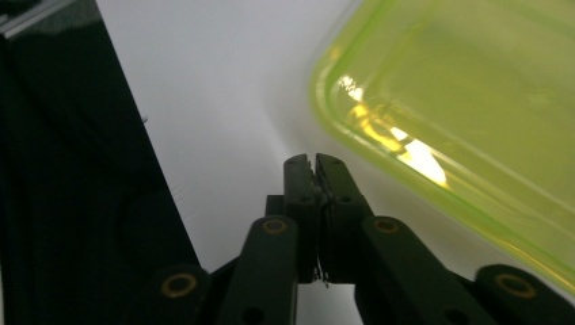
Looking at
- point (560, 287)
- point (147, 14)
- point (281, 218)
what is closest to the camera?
point (281, 218)

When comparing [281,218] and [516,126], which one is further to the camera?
[516,126]

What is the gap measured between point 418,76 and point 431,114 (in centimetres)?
2.3

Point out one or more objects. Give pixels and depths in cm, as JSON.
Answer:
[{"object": "container", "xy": [468, 102], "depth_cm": 16.1}]

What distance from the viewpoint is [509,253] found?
14.6 cm

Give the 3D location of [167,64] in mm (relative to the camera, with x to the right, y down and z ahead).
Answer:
(-76, -62, 186)

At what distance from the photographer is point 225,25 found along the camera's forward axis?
0.186m

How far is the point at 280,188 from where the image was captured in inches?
6.46

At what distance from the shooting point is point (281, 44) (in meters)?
0.179

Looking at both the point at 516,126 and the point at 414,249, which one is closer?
the point at 414,249

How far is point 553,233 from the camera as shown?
0.145 metres

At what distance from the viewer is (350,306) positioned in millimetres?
149

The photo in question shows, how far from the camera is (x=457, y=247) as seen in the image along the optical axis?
149mm

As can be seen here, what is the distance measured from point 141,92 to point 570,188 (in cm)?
24.4

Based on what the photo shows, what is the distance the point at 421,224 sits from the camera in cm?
15.3

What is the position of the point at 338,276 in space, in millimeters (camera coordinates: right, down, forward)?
(14, 30, 78)

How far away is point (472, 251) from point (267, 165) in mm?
115

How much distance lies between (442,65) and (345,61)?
0.055 m
